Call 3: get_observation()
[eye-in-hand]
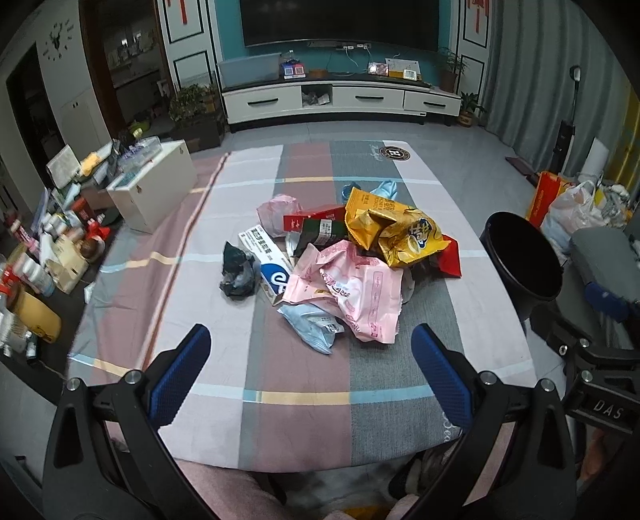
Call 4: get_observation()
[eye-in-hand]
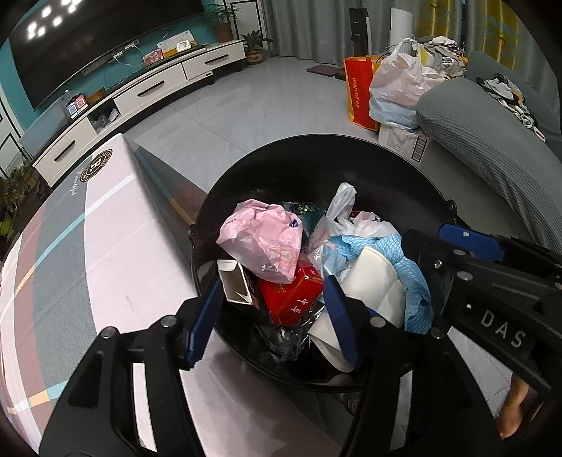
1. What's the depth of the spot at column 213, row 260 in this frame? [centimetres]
17.5
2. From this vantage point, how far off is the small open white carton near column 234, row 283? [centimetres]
17.6
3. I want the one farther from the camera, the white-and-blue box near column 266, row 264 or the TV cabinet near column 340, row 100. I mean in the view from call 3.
TV cabinet
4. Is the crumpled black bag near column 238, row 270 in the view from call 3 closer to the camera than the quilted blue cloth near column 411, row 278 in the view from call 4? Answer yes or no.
No
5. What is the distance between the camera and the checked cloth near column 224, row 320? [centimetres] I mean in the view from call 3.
31.3
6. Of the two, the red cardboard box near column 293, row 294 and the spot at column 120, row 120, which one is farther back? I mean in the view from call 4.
spot at column 120, row 120
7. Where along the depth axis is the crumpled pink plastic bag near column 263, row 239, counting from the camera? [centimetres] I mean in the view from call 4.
15.7
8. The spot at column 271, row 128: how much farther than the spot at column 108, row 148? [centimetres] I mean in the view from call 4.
69.0
